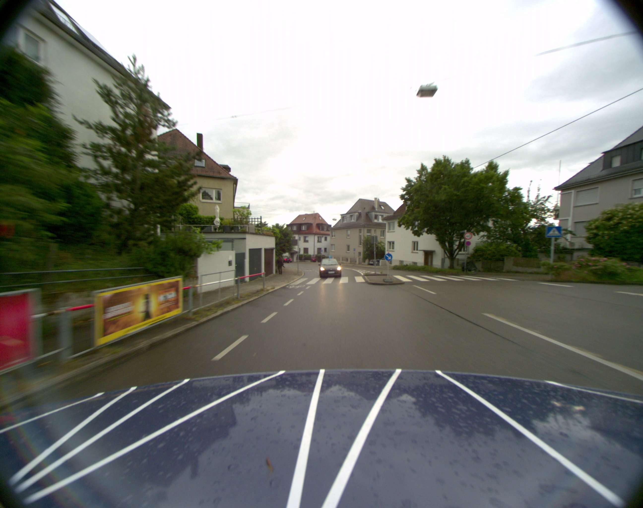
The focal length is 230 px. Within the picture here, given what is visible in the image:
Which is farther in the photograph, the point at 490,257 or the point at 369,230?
the point at 369,230

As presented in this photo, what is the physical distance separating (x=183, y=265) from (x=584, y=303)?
1256cm

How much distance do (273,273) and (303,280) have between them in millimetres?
3925

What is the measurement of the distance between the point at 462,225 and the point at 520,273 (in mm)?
6594

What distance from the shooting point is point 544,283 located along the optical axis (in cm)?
1213

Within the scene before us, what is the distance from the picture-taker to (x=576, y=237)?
22580 mm

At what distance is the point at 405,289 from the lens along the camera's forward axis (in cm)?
1023

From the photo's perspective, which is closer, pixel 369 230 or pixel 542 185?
pixel 542 185

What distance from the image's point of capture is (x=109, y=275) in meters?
5.64

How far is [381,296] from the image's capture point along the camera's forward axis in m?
8.82

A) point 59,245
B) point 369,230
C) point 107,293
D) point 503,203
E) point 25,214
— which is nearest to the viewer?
point 25,214

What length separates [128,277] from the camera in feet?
20.8

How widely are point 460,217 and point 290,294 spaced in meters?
16.2

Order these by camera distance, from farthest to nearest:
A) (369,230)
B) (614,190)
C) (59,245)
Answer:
(369,230) > (614,190) > (59,245)

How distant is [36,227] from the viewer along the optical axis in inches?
165

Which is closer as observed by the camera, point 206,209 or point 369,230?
point 206,209

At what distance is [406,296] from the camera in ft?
28.2

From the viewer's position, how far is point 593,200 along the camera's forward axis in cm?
2131

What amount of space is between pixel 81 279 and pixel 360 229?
40917mm

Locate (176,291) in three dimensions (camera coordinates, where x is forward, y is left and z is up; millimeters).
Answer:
(5239, 3387, -806)

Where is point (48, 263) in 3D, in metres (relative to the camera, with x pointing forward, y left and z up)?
(4.55, 5.52, -0.14)

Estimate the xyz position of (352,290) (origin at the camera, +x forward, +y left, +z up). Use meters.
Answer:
(10.93, -1.44, -1.62)

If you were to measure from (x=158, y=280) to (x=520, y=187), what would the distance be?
22.1 m
